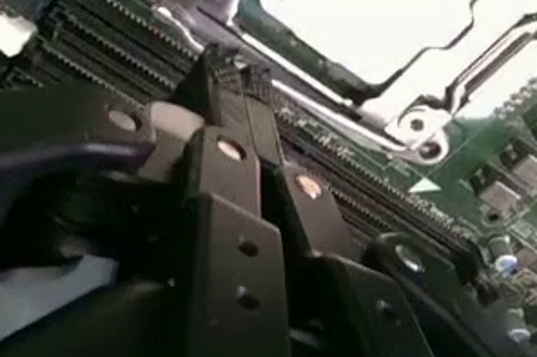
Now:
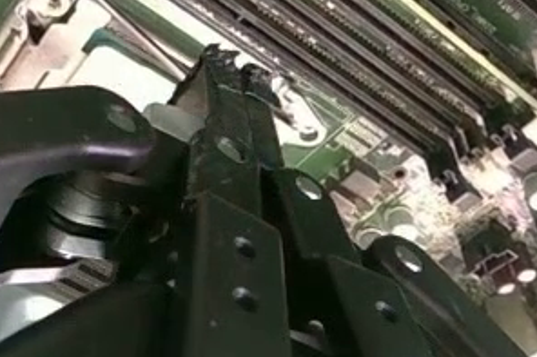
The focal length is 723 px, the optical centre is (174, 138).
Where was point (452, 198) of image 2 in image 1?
out of view
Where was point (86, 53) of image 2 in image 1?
out of view
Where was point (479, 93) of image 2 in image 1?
out of view
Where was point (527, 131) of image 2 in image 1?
out of view
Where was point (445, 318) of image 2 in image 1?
on the gripper
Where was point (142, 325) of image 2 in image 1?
on the gripper
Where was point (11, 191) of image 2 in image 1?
on the gripper
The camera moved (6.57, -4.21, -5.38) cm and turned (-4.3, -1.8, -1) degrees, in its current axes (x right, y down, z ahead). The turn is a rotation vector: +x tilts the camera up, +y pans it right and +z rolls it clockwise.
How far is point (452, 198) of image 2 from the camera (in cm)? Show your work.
In image 1: out of view, so can't triangulate
Depth by eye ≈ 19.6 cm
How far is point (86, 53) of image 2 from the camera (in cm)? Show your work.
In image 1: out of view, so can't triangulate
Depth by eye ≈ 19.2 cm
